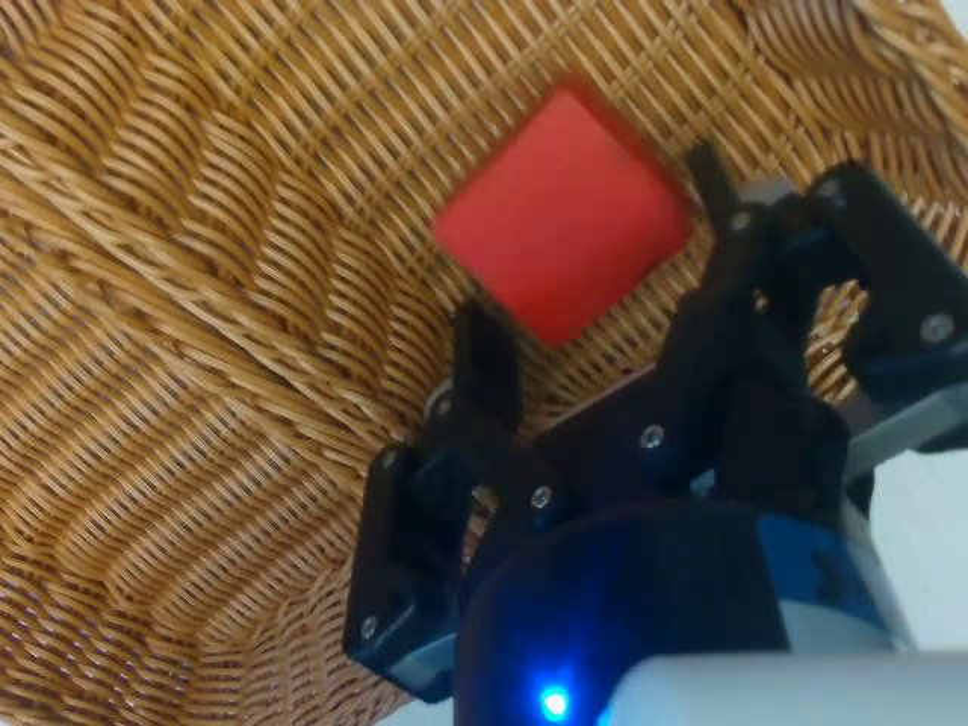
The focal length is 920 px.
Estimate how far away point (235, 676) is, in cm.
41.4
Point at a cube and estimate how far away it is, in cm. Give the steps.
Location: (563, 212)
Opposite edges: (498, 148), (636, 286)
Span in the image = sqrt((636 - 498)^2 + (286 - 148)^2) = 195 px
Real span: about 5.4 cm
Distance = focal length * real span / span in the image = 920 * 5.4 / 195 = 25.5 cm
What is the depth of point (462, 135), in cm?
28.7
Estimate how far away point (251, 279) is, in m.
0.271
